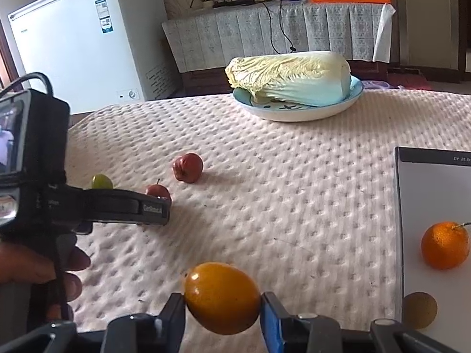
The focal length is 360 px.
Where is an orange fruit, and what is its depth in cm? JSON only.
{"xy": [222, 298], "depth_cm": 13.3}
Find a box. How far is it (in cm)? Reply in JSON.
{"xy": [468, 179], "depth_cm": 28.9}
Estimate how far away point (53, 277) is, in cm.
19.4
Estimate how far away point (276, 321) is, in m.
0.10
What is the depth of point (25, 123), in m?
0.17
